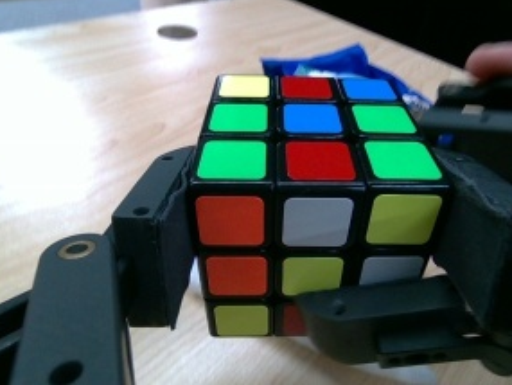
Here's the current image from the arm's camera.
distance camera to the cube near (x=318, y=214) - 8.1 cm
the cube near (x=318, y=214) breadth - 5.3 cm
